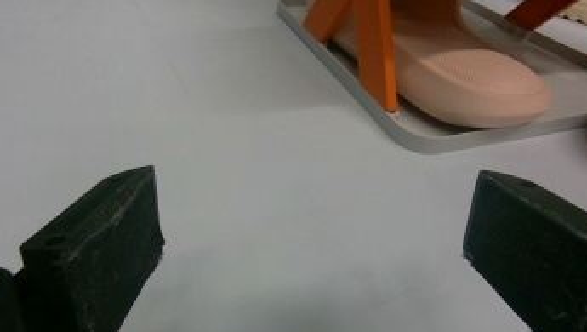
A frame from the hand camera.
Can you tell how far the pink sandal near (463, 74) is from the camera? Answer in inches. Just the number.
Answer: 8.9
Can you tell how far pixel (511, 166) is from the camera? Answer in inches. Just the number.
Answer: 8.8
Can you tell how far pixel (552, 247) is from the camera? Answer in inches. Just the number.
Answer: 2.9
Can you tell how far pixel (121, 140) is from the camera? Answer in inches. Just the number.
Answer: 8.1
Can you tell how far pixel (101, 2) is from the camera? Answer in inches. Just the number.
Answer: 14.1
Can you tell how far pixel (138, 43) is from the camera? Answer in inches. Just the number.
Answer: 11.8
